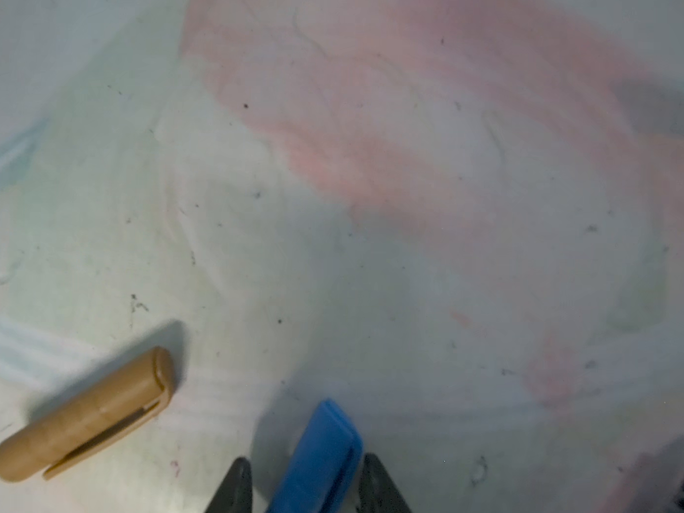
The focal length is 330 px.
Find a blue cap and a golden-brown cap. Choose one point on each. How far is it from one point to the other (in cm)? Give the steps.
Blue cap: at (311, 492), depth ≈ 8.6 cm
Golden-brown cap: at (85, 420), depth ≈ 9.6 cm
Offset across the image ≈ 6.7 cm
Depth offset = 9.6 - 8.6 = 1.0 cm
Straight-line distance = sqrt(offset across the image^2 + depth offset^2) = sqrt(6.7^2 + 1.0^2) = 6.8 cm
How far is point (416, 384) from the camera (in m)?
0.095
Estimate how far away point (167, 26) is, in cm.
10.8
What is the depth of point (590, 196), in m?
0.093
